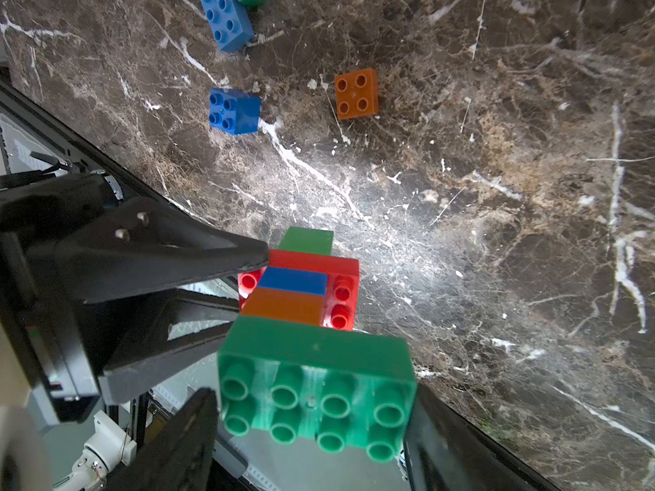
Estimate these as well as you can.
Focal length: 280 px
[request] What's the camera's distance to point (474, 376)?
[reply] That's 31.5 cm.
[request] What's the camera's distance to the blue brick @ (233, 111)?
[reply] That's 25.5 cm.
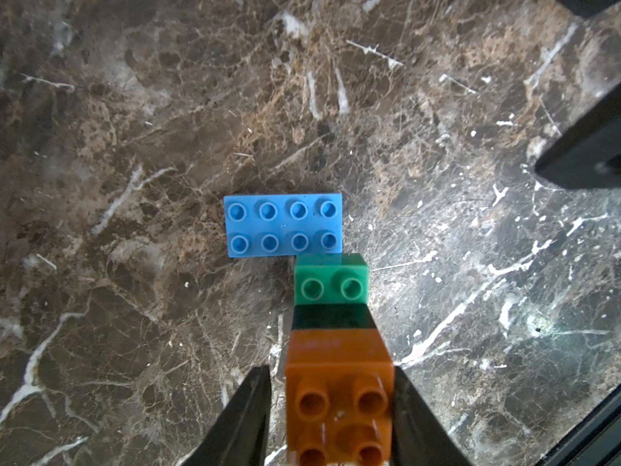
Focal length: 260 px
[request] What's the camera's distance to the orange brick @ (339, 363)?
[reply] That's 7.3 cm.
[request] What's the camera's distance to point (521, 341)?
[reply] That's 18.5 cm.
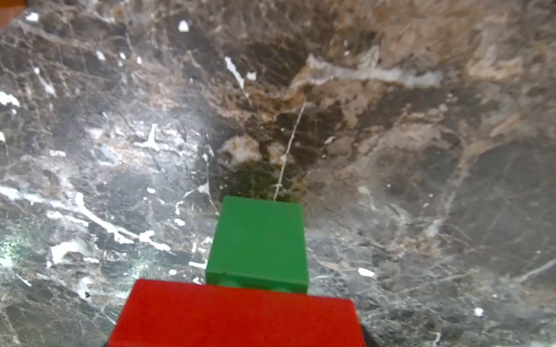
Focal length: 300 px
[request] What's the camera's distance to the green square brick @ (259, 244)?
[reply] That's 10.0 cm.
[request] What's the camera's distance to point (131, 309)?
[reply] That's 7.6 cm.
